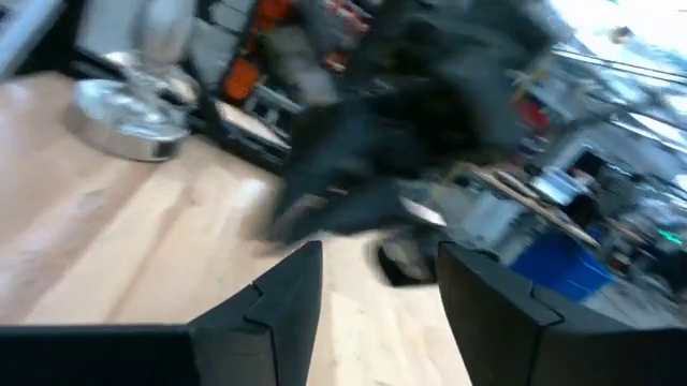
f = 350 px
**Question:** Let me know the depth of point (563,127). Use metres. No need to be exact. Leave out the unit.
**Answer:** 5.01

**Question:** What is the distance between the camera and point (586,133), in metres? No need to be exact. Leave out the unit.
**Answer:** 4.92

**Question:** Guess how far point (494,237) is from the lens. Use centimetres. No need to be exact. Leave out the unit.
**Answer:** 338

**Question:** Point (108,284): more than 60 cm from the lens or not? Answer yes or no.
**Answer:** no

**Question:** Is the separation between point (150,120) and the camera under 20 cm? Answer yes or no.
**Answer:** no

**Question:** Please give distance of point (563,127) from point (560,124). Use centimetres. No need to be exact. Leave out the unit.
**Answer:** 5

